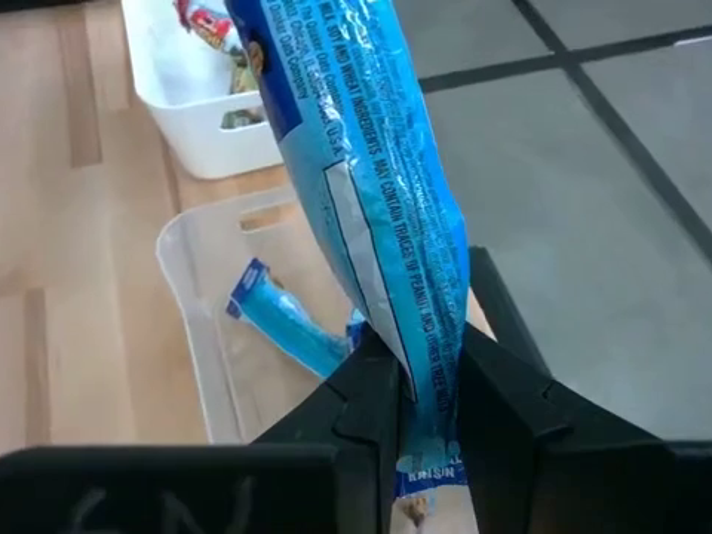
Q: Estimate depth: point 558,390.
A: ~2.8 in
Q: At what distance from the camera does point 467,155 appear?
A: ~58.2 in
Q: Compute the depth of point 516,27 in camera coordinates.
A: ~70.6 in
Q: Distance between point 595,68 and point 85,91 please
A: ~70.1 in
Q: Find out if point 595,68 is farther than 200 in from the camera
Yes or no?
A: no
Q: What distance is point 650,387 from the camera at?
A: ~45.0 in
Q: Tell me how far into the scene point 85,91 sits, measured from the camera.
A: ~16.4 in
